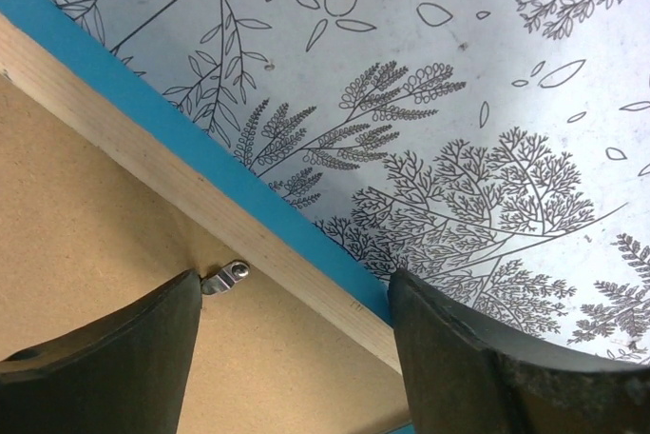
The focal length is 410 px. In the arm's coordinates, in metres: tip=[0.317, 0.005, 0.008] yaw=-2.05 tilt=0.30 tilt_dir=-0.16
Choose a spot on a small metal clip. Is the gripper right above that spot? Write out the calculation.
Small metal clip: pixel (234, 272)
Where the gripper would land: (293, 277)
Gap right in the image ≈ -0.021 m
Gap up in the image ≈ 0.004 m
Image right, in the arm's axes = (cos(yaw), sin(yaw)) = (cos(-2.05), sin(-2.05)) = (-0.461, -0.887)
Image up, in the arm's axes = (-sin(yaw), cos(yaw)) = (0.887, -0.461)
Move = gap right × image right + gap up × image up = -0.021 × (-0.461, -0.887) + 0.004 × (0.887, -0.461) = (0.013, 0.017) m
New position = tip + move = (0.317, 0.005) + (0.013, 0.017) = (0.330, 0.022) m
Length of the move = √(0.013² + 0.017²) = 0.021 m
Lined up (within 0.02 m)? 0.021 ≥ 0.02, so no
